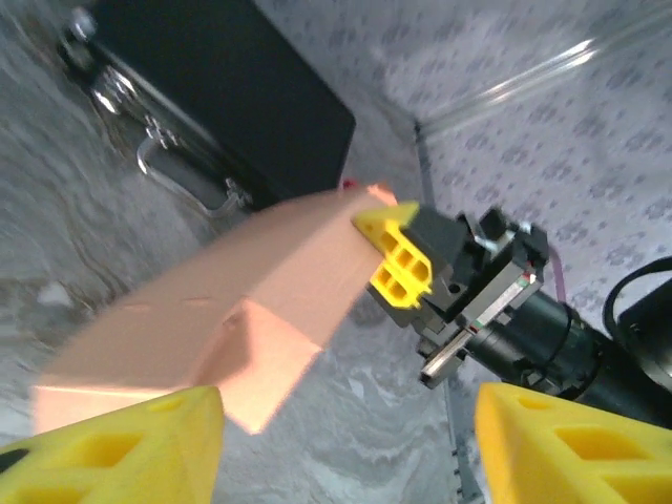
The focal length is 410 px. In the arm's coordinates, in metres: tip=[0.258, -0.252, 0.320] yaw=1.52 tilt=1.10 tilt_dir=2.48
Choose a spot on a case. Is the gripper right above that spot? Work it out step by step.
Case: pixel (221, 89)
Where the gripper would land: (16, 410)
Offset right in the image ≈ 0.082 m
Offset up in the image ≈ 0.298 m
Image right, in the arm's axes = (cos(yaw), sin(yaw)) = (cos(1.52), sin(1.52)) = (0.051, 0.999)
Image up, in the arm's axes = (-sin(yaw), cos(yaw)) = (-0.999, 0.051)
Move = offset right × image right + offset up × image up = 0.082 × (0.051, 0.999) + 0.298 × (-0.999, 0.051) = (-0.294, 0.097) m
New position = tip + move = (0.258, -0.252) + (-0.294, 0.097) = (-0.036, -0.155) m
Length of the move = √((-0.294)² + 0.097²) = 0.310 m
Lined up (within 0.02 m)? 0.310 ≥ 0.02, so no
